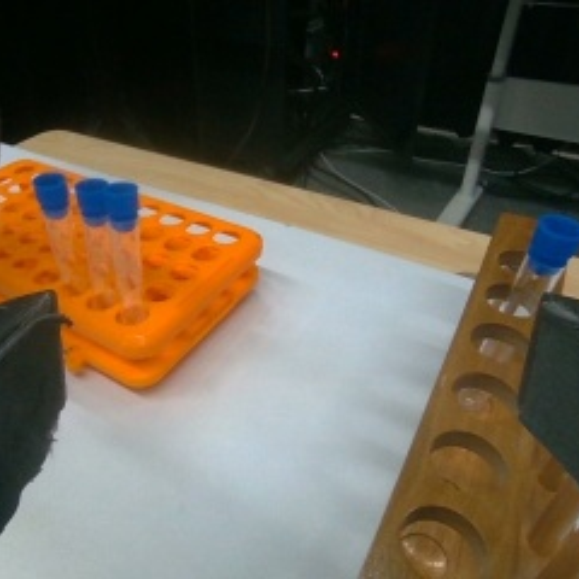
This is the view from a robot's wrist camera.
How long is the blue cap seen at (560, 235) from one end to the other?
A. 1.1 cm
B. 0.3 cm
C. 0.6 cm
D. 2.2 cm
D

Based on this photo, what's the distance between the blue-capped tube seen at (124, 191) and the orange rack seen at (201, 252)?
A. 21.2 cm
B. 9.9 cm
B

